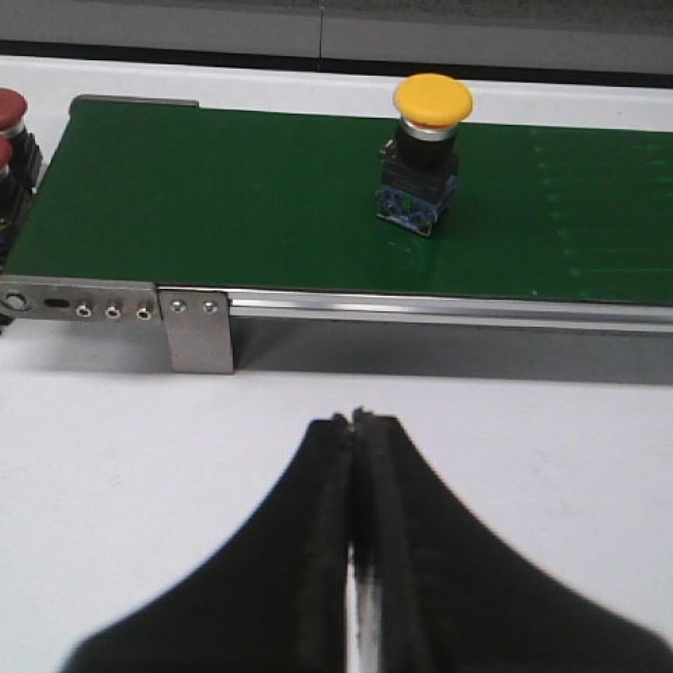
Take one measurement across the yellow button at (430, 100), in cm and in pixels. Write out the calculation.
Real span ≈ 3.7 cm
Opposite edges: (394, 100), (471, 100)
Apparent span = 471 − 394 = 77 px
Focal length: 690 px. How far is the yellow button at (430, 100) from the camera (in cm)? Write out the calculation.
Depth = focal length × real span ÷ apparent span = 690 × 3.7 ÷ 77 = 33.2 cm
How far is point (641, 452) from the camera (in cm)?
37.6
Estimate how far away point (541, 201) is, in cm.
39.9
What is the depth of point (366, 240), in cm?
36.8
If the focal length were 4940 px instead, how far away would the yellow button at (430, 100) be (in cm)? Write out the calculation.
Depth = focal length × real span ÷ apparent span = 4940 × 3.7 ÷ 77 = 237.4 cm
